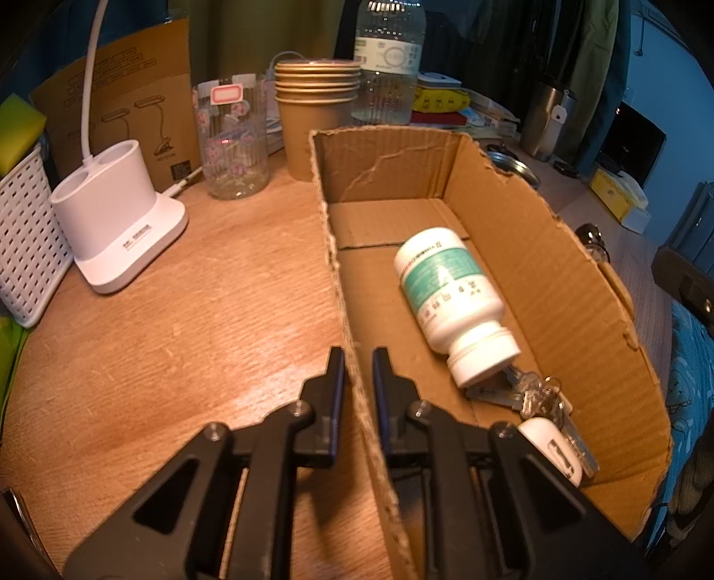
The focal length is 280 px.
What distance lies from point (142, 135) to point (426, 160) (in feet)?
0.84

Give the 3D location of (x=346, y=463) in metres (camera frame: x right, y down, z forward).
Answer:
(-0.003, 0.077, 0.104)

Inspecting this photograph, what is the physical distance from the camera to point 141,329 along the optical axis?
12.9cm

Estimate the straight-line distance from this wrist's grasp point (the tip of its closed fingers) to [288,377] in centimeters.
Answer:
3.3

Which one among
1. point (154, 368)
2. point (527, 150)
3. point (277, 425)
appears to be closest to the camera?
point (277, 425)

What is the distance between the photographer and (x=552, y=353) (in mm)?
124

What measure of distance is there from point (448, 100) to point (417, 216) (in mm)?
286

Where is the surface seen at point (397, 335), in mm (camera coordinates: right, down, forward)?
(23, 25, 144)

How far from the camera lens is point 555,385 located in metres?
0.12

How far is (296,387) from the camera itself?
4.89 inches

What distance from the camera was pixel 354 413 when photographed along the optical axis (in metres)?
0.12

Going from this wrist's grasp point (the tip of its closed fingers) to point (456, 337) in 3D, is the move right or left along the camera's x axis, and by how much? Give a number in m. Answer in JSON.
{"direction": "right", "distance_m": 0.046}

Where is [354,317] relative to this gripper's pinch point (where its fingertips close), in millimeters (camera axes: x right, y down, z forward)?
(1, -19, 18)

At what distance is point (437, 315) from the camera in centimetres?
11.7

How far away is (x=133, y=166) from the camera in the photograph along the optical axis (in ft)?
0.48

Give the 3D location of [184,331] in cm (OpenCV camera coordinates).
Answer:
(-9.7, 2.4, 13.4)

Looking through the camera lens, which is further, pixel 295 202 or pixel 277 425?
pixel 295 202

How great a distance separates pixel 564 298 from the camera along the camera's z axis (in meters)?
0.12

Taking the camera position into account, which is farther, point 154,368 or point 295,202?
point 295,202

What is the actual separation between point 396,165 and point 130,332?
224 mm

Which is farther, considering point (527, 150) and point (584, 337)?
point (527, 150)

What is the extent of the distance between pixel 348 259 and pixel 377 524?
0.15 meters

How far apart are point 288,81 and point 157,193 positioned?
15.5 cm

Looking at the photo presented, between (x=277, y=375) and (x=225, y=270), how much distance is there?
0.08 meters

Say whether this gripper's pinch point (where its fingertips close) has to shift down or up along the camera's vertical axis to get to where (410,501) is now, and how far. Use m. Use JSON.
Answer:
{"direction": "down", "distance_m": 0.059}

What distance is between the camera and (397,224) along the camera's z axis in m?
0.20

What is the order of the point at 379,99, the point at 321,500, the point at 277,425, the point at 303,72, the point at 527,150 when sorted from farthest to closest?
the point at 527,150
the point at 379,99
the point at 303,72
the point at 321,500
the point at 277,425
